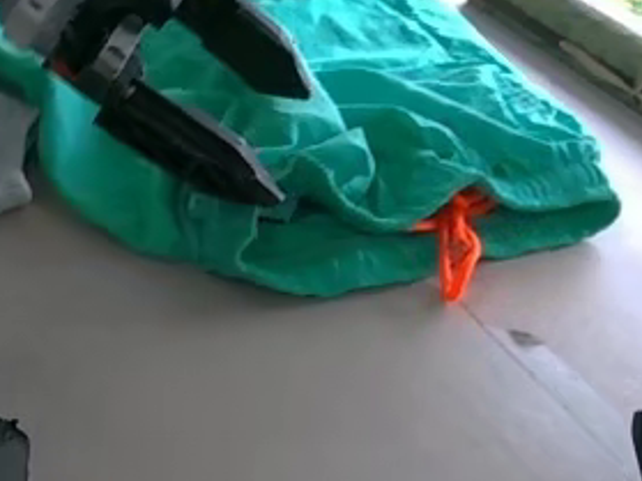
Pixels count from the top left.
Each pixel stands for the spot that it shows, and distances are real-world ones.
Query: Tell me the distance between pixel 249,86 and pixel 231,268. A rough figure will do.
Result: Straight line: 0.11 meters.
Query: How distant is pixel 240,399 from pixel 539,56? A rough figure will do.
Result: My estimate is 0.43 meters.
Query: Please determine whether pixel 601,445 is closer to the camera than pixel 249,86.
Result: yes
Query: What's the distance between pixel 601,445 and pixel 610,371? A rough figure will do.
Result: I'd say 0.05 meters.
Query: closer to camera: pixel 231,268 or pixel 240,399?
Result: It looks like pixel 240,399 is nearer.
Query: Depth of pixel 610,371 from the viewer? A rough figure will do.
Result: That's 0.36 meters.
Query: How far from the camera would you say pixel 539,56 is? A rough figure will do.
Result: It's 0.66 meters away.
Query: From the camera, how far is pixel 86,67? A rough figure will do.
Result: Around 0.33 meters.
